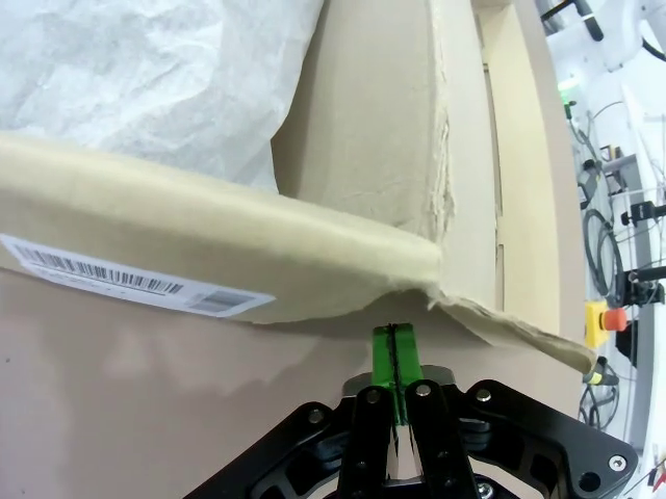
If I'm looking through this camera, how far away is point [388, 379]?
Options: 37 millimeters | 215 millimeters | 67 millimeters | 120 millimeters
120 millimeters
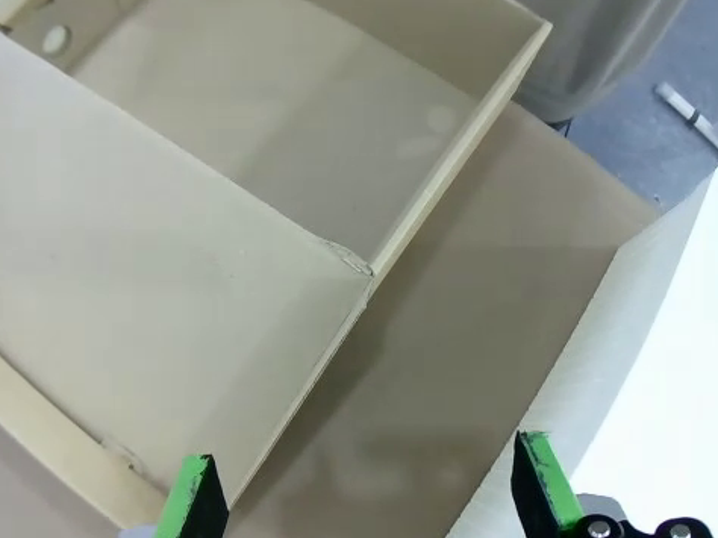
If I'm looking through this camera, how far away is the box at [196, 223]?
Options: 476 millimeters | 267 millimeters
267 millimeters
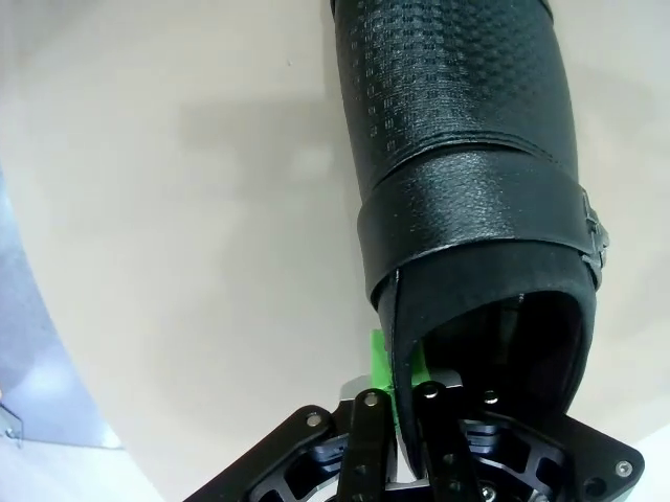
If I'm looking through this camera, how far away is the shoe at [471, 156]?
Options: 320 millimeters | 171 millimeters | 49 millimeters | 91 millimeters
91 millimeters
